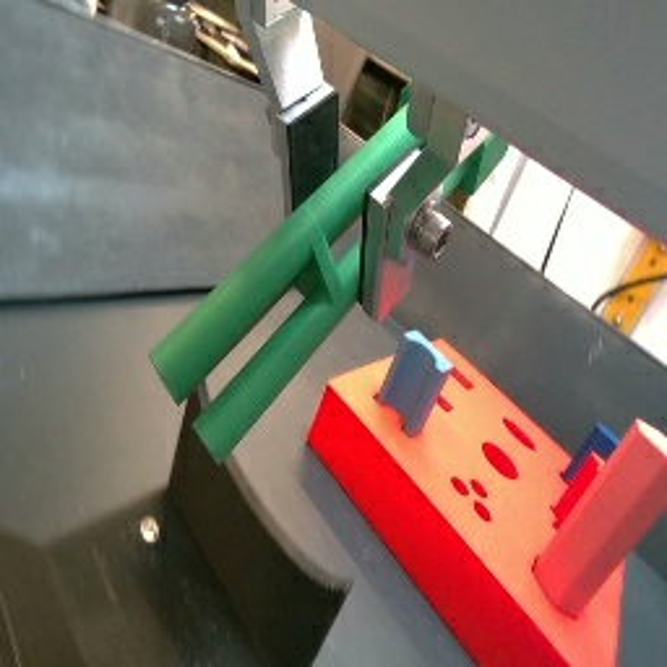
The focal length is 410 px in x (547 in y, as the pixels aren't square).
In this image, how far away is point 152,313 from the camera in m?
0.378

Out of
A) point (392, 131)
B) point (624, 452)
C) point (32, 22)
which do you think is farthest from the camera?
point (32, 22)

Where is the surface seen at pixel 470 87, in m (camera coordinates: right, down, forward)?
(0.024, -0.031, 0.067)

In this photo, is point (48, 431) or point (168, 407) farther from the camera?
point (168, 407)

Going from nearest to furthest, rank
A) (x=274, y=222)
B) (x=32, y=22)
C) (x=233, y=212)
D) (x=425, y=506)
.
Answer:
1. (x=425, y=506)
2. (x=32, y=22)
3. (x=233, y=212)
4. (x=274, y=222)

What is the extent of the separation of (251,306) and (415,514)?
0.225 meters

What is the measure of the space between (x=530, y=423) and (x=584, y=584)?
0.673 feet

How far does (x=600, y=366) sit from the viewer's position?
0.480 meters

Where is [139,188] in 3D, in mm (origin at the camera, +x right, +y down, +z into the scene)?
(-182, -106, 395)

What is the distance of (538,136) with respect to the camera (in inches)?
2.44

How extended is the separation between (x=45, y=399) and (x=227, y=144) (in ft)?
1.027

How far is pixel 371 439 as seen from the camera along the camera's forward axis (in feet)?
1.010

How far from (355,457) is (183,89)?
0.362m

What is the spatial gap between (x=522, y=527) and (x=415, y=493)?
9.0 centimetres

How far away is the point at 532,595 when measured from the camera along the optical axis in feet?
0.849

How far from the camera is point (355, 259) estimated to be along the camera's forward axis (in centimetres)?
13.1

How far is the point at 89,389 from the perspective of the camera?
288mm

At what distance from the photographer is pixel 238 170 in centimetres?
49.9

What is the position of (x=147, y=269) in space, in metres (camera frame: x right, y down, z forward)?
(-0.171, -0.046, 0.388)

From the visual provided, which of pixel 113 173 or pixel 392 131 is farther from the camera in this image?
pixel 113 173

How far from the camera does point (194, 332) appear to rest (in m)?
0.101

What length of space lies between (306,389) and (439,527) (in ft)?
0.545

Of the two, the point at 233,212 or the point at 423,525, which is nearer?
the point at 423,525
